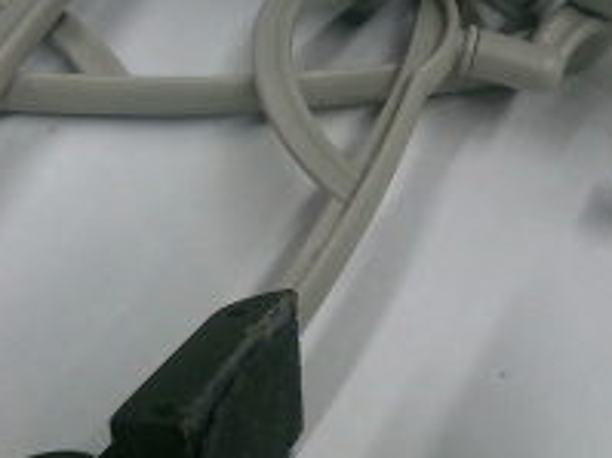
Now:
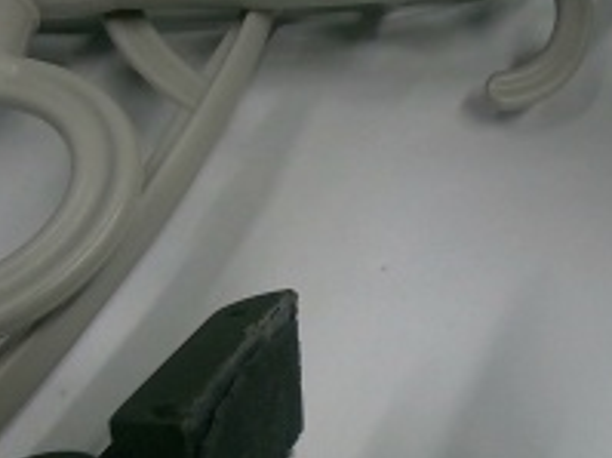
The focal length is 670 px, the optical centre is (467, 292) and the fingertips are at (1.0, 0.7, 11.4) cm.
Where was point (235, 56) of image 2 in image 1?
[387, 150]
